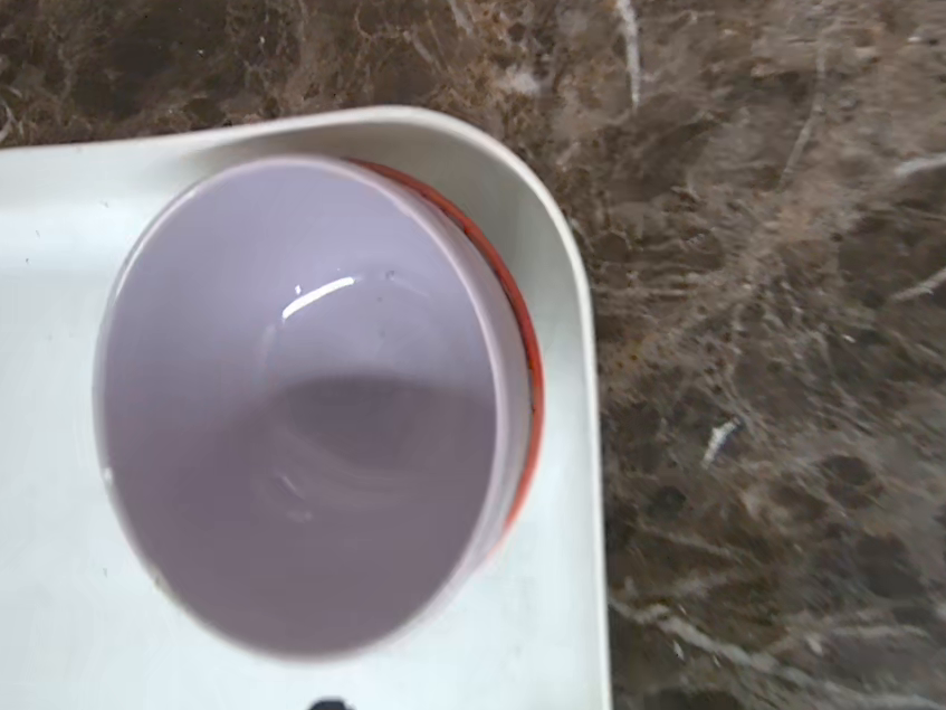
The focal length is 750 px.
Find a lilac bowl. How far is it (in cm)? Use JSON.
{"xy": [301, 414], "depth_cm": 22.8}
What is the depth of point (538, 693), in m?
0.256
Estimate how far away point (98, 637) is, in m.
0.292
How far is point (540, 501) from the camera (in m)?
0.252
